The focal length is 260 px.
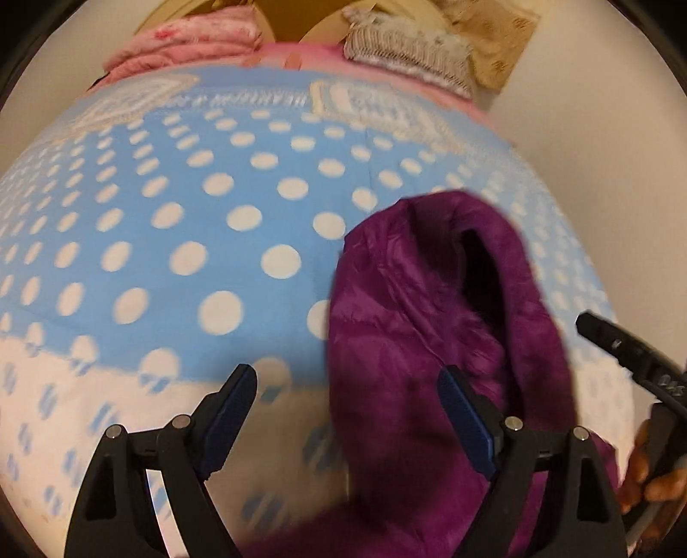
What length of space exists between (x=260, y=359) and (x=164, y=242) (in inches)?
5.04

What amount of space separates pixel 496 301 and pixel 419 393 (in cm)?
9.9

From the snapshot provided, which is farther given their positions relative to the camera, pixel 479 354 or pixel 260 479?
pixel 479 354

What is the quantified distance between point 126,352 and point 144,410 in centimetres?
4.2

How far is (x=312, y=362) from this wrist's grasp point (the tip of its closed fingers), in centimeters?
4.3

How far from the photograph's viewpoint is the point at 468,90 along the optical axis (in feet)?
2.51

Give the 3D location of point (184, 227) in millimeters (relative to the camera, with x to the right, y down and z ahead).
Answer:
(-138, -59, 188)

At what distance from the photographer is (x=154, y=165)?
0.701ft

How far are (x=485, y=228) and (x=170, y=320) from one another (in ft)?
0.74

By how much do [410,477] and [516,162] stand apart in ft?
2.46

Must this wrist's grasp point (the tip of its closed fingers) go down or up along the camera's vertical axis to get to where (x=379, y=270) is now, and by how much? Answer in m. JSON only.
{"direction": "up", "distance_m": 0.053}

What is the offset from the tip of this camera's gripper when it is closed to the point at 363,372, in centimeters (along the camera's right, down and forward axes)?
(1.0, 0.8, 1.8)

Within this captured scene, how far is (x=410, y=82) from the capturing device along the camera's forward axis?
67.2 cm

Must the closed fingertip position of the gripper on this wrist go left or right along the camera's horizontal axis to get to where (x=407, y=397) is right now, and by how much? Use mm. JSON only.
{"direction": "right", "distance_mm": 34}

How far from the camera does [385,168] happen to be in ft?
1.00

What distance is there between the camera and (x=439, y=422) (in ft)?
0.44

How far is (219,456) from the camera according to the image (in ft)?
0.22

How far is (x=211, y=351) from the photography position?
0.494ft

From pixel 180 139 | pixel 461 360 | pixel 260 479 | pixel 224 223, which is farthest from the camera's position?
pixel 180 139

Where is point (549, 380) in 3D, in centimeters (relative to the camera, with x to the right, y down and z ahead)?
(16.5, 6.7, 16.2)

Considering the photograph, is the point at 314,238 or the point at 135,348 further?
the point at 314,238

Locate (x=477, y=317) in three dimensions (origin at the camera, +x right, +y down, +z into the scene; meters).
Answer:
(0.101, 0.016, 0.189)

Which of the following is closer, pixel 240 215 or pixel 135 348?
pixel 135 348

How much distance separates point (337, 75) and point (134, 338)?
72.3cm

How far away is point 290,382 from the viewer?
0.16 m

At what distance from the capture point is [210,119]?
28.0 centimetres

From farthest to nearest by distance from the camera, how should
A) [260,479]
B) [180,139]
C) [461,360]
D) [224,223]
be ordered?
[180,139] > [224,223] > [461,360] > [260,479]
